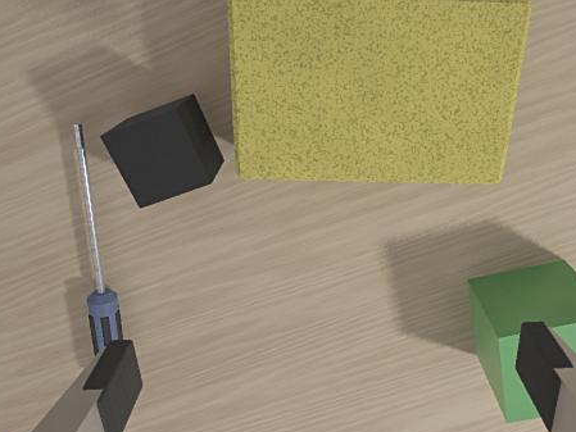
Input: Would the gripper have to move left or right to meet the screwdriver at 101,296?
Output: left
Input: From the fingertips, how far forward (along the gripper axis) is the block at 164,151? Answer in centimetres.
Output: about 8.4 cm
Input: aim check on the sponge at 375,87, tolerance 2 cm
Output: no
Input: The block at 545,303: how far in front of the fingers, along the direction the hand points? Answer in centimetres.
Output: about 8.2 cm
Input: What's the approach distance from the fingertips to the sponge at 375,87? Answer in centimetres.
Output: about 7.8 cm
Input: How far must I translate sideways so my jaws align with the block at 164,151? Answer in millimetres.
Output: 59 mm left
